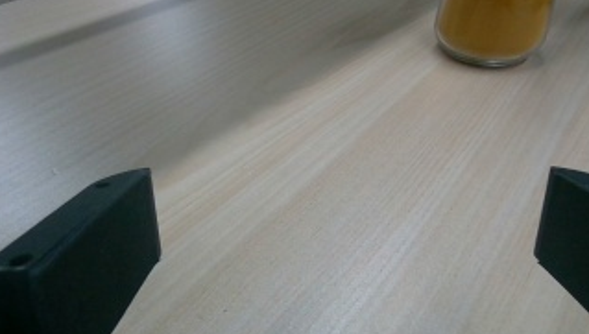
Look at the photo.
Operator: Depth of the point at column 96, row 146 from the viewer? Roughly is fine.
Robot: around 9 inches
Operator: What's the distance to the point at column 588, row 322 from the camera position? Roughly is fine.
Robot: around 6 inches
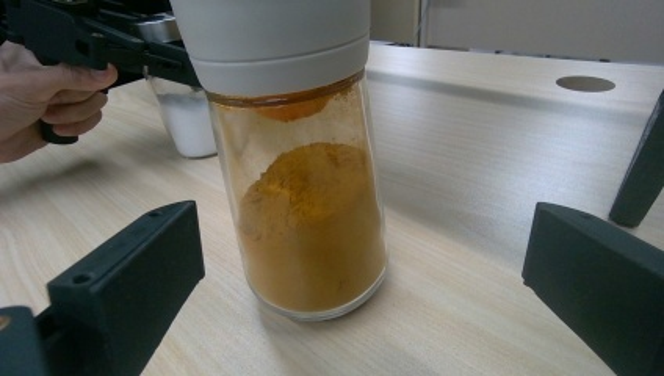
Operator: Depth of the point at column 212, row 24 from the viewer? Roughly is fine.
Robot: around 4 inches
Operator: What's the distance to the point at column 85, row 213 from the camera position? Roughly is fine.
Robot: around 10 inches
